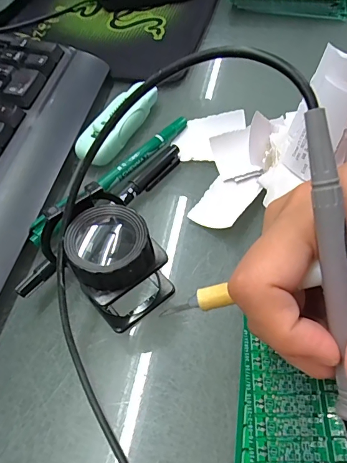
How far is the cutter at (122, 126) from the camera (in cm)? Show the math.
Opposite edges: (157, 88), (92, 163)
Real size across the view: about 7.3 cm
Size in the image = sqrt((157 - 92)^2 + (163 - 88)^2) = 99 px
Focal length: about 380 px
Depth = focal length * real size / size in the image = 380 * 7.3 / 99 = 28.0 cm
